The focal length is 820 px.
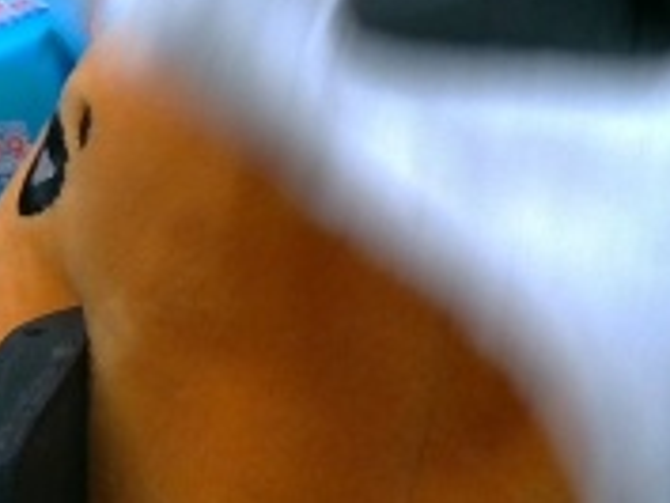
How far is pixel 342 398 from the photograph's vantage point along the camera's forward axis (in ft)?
0.228

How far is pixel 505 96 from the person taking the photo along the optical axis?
53 mm

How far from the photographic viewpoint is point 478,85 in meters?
0.053

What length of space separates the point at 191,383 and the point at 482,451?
0.086 ft

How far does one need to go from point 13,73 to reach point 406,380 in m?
0.208

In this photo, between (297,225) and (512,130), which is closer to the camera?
(512,130)

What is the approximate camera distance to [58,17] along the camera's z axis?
24.6 cm

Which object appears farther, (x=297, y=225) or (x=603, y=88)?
(x=297, y=225)

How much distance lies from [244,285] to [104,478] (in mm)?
28

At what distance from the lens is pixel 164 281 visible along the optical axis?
74mm

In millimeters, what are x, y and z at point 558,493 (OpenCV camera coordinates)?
(18, 20, 68)

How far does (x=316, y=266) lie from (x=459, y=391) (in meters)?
0.016

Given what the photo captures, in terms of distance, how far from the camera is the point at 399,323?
0.066m

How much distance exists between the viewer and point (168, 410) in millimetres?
75

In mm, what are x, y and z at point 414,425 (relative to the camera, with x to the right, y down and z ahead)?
(7, 15, 68)

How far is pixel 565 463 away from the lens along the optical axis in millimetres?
67

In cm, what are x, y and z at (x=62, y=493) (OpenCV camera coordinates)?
(-2.6, 2.3, 7.6)

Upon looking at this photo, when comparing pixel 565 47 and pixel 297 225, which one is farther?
pixel 297 225

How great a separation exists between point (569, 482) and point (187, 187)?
0.132 feet

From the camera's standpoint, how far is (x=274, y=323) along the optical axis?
0.070 metres
